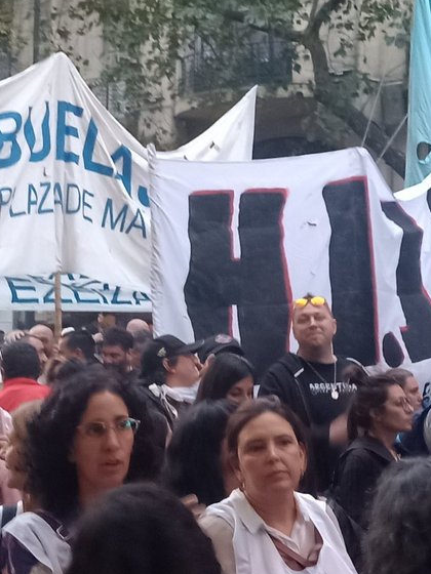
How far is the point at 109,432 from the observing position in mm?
3561

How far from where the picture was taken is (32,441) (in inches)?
141

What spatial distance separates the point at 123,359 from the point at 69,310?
355cm

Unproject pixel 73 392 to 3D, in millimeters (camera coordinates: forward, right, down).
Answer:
(3595, -334, 246)

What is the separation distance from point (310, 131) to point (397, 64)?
4.29 feet

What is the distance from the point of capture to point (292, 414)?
12.7 ft

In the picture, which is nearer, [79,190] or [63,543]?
[63,543]

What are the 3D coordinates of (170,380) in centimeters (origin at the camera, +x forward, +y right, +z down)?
(662, -19, 41)

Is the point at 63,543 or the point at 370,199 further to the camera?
the point at 370,199

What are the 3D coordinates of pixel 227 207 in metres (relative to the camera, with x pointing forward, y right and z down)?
(7.11, 0.06, -0.37)

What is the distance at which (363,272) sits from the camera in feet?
22.5

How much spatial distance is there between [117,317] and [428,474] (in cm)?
1424

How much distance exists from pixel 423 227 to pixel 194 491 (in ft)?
10.0

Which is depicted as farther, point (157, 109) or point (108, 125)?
point (157, 109)

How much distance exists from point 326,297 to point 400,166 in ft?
33.6

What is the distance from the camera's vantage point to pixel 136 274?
8281 mm

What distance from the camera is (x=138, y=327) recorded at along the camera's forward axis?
10606 mm

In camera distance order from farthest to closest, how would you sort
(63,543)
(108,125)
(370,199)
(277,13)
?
(277,13) > (108,125) > (370,199) > (63,543)

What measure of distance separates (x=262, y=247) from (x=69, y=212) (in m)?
1.32

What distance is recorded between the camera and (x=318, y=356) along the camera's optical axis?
20.3 ft

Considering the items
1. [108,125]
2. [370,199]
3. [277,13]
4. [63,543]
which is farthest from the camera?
[277,13]

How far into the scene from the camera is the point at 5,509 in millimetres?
4056

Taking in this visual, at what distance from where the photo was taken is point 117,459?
11.7 feet
